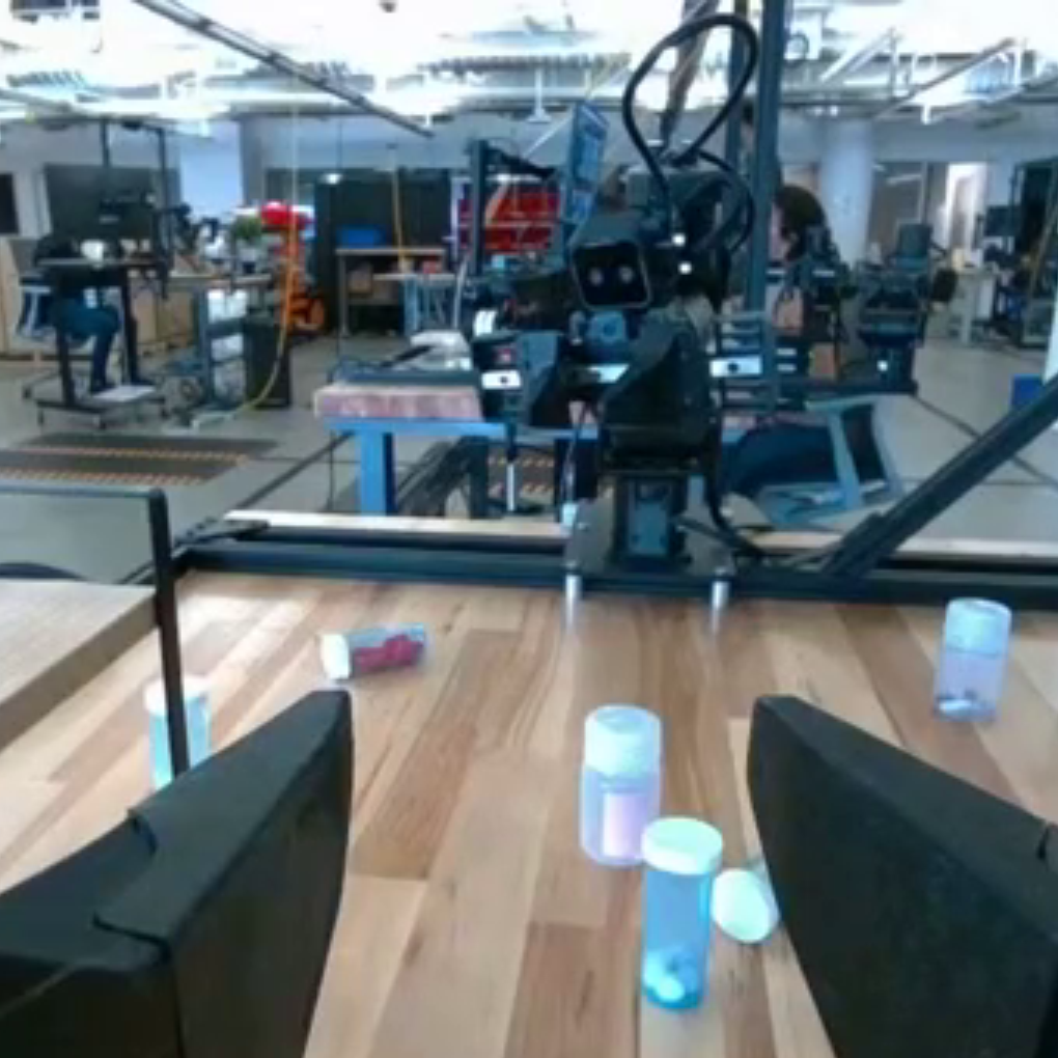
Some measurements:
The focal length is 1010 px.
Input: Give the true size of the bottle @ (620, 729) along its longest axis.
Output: 6.7 cm.
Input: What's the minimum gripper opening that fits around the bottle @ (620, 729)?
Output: 3.2 cm.
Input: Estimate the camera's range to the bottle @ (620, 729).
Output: 41.8 cm.
